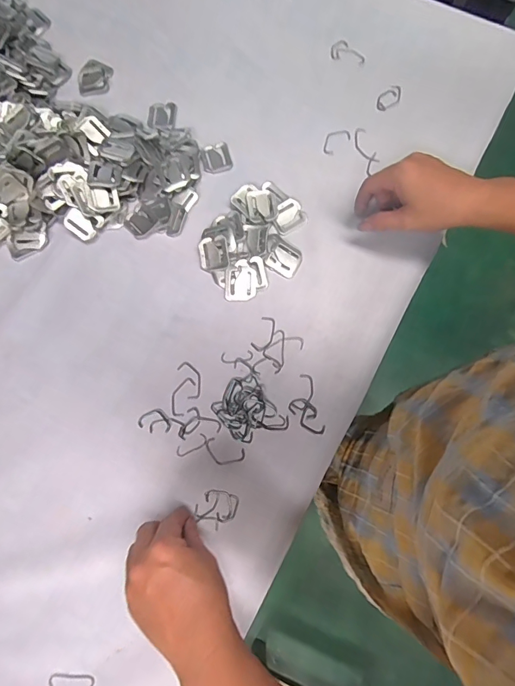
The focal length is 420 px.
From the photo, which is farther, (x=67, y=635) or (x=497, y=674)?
(x=67, y=635)

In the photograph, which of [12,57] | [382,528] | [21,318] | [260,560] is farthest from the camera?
[12,57]

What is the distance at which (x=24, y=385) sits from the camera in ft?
1.507

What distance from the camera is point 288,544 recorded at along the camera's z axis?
1.369 feet

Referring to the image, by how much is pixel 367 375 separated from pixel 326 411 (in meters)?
0.060

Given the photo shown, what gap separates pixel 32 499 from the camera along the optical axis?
1.424 feet

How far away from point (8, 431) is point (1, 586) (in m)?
0.151

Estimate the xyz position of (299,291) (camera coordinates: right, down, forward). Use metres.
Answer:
(0.047, -0.059, 0.478)

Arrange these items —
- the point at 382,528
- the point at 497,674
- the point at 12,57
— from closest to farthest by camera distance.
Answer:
1. the point at 497,674
2. the point at 382,528
3. the point at 12,57

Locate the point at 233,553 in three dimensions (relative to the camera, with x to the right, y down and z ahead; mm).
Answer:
(-24, 207, 414)

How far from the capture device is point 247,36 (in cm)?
55.6

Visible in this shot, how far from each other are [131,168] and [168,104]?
11.3cm

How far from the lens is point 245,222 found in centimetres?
49.1

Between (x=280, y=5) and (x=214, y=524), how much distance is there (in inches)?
26.33

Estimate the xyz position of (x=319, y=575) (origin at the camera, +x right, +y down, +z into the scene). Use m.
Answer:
(0.159, 0.597, 1.076)

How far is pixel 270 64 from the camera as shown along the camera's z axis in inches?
21.63

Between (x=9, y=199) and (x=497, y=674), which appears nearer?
(x=497, y=674)

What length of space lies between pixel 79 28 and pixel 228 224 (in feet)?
1.201

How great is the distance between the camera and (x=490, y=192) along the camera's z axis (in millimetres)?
368

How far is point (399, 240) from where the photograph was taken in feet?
1.590

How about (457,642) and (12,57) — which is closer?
(457,642)

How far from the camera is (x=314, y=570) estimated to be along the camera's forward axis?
3.537ft

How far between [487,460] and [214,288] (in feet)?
1.107
